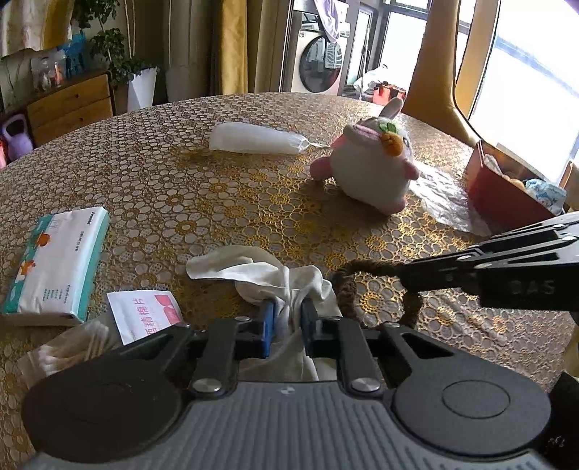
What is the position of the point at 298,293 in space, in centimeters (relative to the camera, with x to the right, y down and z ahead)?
(0.6, 3.1, 15.7)

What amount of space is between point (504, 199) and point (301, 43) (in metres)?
1.711

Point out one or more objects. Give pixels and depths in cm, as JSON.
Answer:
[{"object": "bench", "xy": [253, 188], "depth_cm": 28.4}, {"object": "pink-and-white sachet", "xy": [145, 315], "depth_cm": 14.2}, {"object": "tissue pack", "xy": [54, 264], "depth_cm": 15.4}, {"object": "red box", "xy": [503, 192], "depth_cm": 27.8}, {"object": "white cloth", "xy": [275, 278], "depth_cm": 16.7}]

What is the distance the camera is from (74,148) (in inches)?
13.13

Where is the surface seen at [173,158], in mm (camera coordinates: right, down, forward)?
(-145, -106, 316)

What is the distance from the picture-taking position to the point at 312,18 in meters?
1.351

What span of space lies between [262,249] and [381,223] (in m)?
0.133

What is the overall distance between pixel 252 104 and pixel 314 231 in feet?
1.239

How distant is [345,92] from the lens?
2.148 m

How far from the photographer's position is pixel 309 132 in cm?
41.4

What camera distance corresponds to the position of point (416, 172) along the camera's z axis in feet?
0.770

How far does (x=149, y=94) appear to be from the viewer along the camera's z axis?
134.2cm

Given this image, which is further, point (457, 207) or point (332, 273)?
point (457, 207)

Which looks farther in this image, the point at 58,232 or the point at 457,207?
the point at 457,207

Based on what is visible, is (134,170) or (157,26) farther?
(157,26)

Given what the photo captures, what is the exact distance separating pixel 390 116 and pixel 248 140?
7.04 inches

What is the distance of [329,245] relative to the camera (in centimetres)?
23.5

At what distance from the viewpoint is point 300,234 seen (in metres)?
0.241
